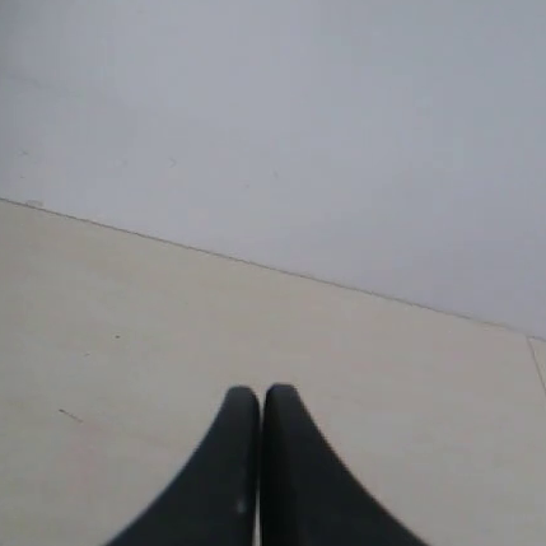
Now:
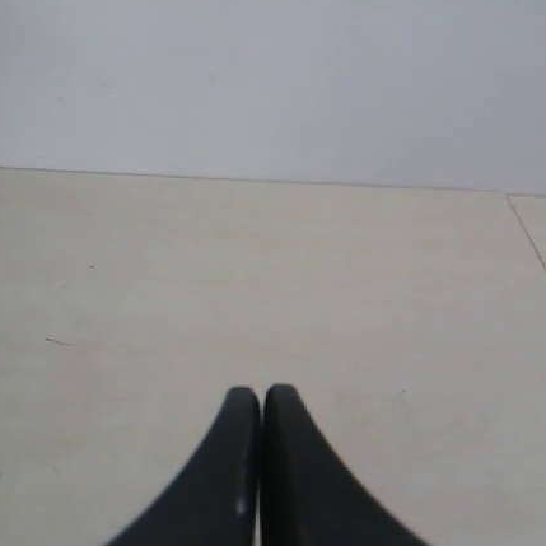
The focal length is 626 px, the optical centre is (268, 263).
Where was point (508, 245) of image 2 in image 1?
[523, 391]
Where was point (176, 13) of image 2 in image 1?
[256, 112]
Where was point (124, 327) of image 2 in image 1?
[139, 410]
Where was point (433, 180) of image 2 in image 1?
[461, 308]
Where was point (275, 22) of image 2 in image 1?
[349, 140]
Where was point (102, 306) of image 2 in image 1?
[121, 382]
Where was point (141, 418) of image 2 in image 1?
hidden
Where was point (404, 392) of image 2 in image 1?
hidden
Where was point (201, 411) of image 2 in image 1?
hidden
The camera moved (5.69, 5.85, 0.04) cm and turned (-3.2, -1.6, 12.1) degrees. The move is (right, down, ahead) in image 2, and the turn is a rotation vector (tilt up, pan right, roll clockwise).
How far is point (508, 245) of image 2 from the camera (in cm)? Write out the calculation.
In image 1: (523, 391)
Lens distortion: small
Corrected for the turn = (523, 391) rotated by (3.2, 1.6, -12.1) degrees = (559, 298)
Shift in y = 298 - 245 = 53 px
Pixels from centre = 298 - 263 = 35 px
Depth = (focal length * move down - pixels from centre * move ahead) / shift = (626 * 5.85 - 35 * 0.04) / 53 = (3662.1 - 1.4) / 53 = 3660.7 / 53 = 69.1 cm
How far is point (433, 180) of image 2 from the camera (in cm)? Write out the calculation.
In image 1: (461, 308)
Lens distortion: small
Corrected for the turn = (461, 308) rotated by (3.2, 1.6, -12.1) degrees = (482, 230)
Shift in y = 230 - 180 = 50 px
Pixels from centre = 230 - 263 = -33 px
Depth = (focal length * move down - pixels from centre * move ahead) / shift = (626 * 5.85 - (-33) * 0.04) / 50 = (3662.1 - (-1.32)) / 50 = 3663.42 / 50 = 73.3 cm
